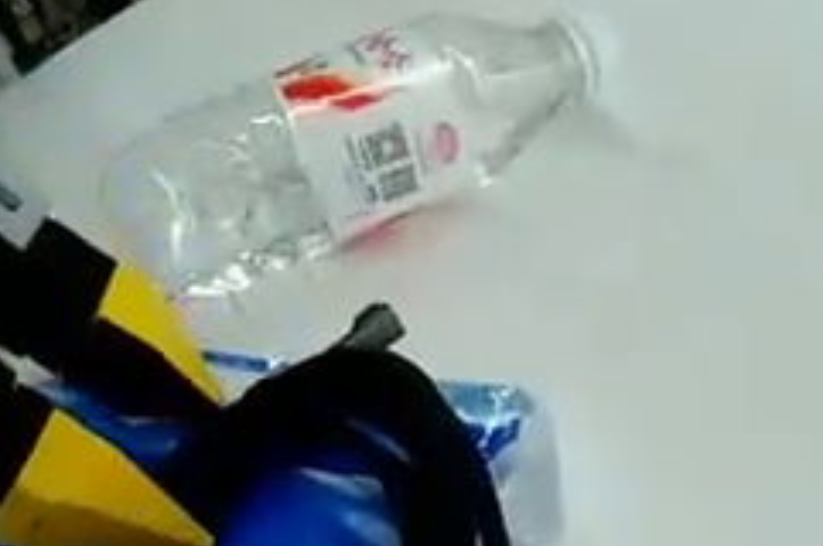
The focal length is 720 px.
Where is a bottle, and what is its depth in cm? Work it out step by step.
Pixel: (250, 182)
Edge pixels: (320, 54), (392, 220)
Span in pixels = sqrt((392 - 320)^2 + (220 - 54)^2) = 181 px
Physical span: about 5.6 cm
Distance = focal length * physical span / span in pixels = 720 * 5.6 / 181 = 22.3 cm
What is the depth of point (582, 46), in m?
0.22
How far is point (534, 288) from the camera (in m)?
0.21
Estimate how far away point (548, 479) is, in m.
0.17
